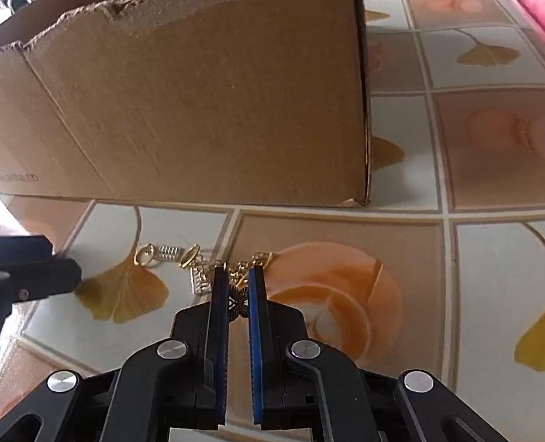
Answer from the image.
Query: Report the point-to-point distance between the tablecloth located at [544, 159] and the surface at [495, 341]. Roughly is fine. Use a full sentence.
Result: The Euclidean distance from the tablecloth located at [544, 159] to the surface at [495, 341] measures 10 cm.
Query: which one closer to camera, the surface at [495, 341] or the tablecloth located at [544, 159]? Use a full sentence.
Result: Of the surface at [495, 341] and the tablecloth located at [544, 159], the shallower in depth is the surface at [495, 341].
Query: how far away is the surface at [304, 157] from the surface at [37, 114]
Roughly is fine. Use a full sentence.
Result: Measured point to point, the surface at [37, 114] and the surface at [304, 157] are 13 cm apart.
Query: Find the distance between the surface at [37, 114] and the camera. Roughly is fine. Use a full sentence.
Result: Measured from the camera, the surface at [37, 114] is 14 cm away.
Query: Estimate how far the surface at [150, 133] lies from the surface at [79, 108] in the physical scene. Roughly is fine. Use a full sentence.
Result: As the crow flies, the surface at [79, 108] to the surface at [150, 133] is 4 cm.
